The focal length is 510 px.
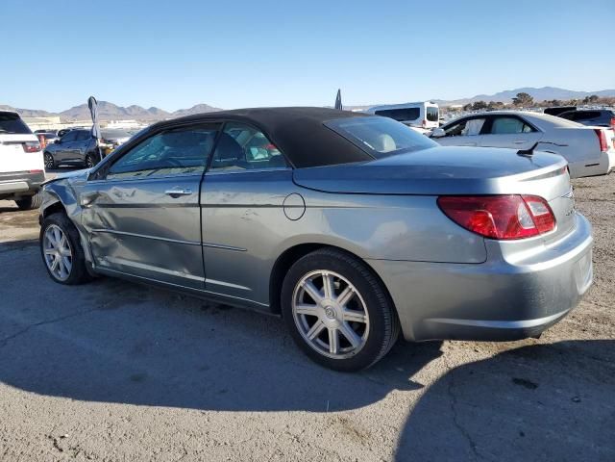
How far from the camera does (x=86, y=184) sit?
14.5ft

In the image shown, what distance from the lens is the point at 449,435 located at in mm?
2377

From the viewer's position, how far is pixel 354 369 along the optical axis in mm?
2930

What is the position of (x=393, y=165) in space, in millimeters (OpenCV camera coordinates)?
(482, -369, 2844)

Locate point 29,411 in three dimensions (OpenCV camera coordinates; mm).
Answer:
(-1504, 974, 2742)

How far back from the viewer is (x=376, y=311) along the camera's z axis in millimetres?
2754

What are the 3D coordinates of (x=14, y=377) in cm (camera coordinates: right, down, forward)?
(-179, 90, 311)

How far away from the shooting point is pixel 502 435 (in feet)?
7.74

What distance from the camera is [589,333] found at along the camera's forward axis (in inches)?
132

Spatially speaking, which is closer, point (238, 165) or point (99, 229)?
point (238, 165)

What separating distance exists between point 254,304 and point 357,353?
808 millimetres

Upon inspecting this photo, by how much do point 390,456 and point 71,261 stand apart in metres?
3.54

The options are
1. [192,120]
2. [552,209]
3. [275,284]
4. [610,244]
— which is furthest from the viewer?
[610,244]

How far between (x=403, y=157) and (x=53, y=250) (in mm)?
3550

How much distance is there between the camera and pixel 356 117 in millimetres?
3742

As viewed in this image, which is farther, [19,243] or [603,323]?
[19,243]

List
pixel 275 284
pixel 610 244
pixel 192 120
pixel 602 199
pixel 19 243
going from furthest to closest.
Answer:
pixel 602 199 > pixel 19 243 > pixel 610 244 > pixel 192 120 > pixel 275 284

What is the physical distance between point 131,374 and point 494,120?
29.0ft

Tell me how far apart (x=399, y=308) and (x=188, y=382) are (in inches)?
51.3

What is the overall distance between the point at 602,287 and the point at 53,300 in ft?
15.2

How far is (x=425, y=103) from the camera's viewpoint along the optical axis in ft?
64.0

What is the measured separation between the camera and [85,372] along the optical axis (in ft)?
10.2

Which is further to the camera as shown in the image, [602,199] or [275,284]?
[602,199]
